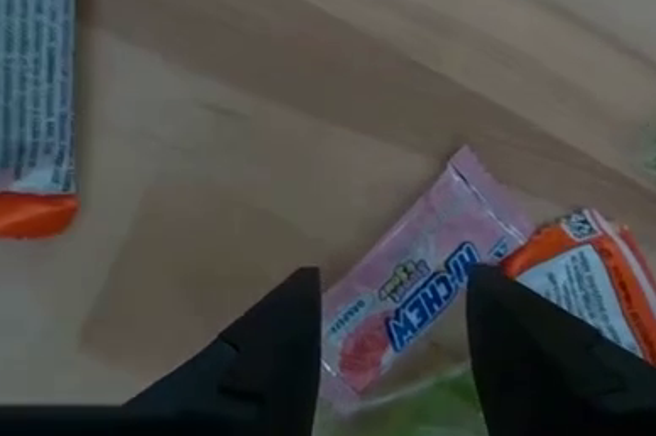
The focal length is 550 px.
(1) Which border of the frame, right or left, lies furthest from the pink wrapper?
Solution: left
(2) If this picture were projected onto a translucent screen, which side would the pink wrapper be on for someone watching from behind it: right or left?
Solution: left
